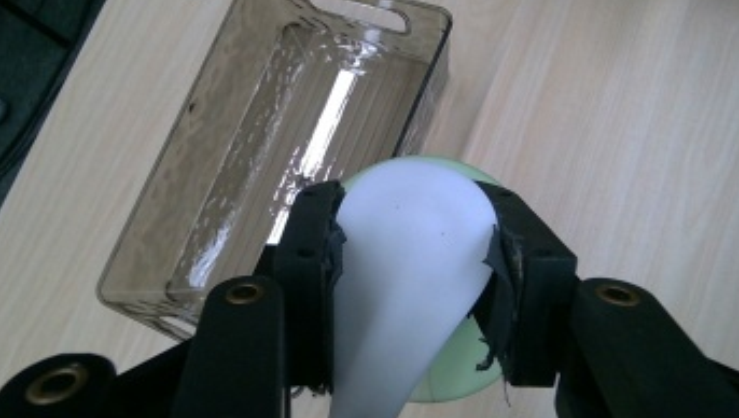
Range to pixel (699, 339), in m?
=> 0.312 m
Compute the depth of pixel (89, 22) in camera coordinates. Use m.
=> 1.215 m
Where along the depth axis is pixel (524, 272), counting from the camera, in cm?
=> 7.7 cm
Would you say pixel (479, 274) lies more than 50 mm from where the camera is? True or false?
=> true
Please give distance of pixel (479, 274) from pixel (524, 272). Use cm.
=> 1.7 cm
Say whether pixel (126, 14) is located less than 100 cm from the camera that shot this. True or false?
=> true
